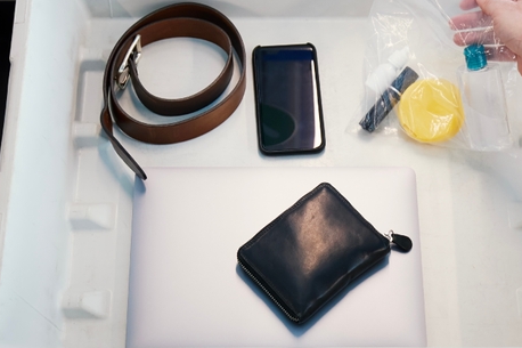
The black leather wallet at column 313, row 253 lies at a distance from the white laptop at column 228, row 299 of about 100 millimeters.
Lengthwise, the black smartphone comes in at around 126 millimeters.
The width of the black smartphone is 78 millimeters.
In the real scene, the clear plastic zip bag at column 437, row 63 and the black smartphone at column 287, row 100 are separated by 181 millimeters, point to point.
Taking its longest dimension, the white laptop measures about 303 millimeters.
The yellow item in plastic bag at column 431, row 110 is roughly 76 millimeters across.
